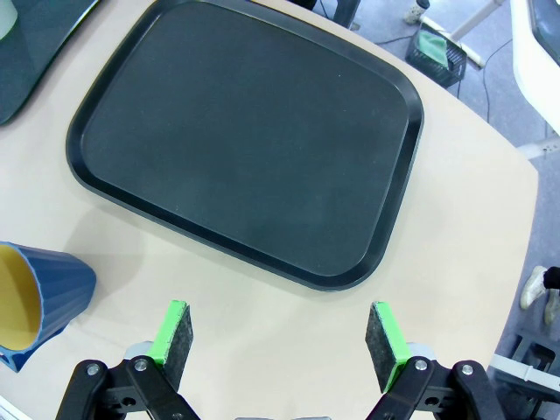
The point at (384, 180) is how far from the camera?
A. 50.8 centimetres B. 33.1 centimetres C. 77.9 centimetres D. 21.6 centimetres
B

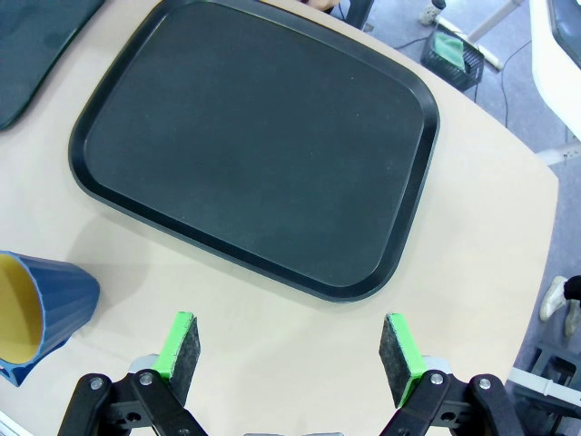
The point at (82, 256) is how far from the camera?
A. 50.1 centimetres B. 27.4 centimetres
B

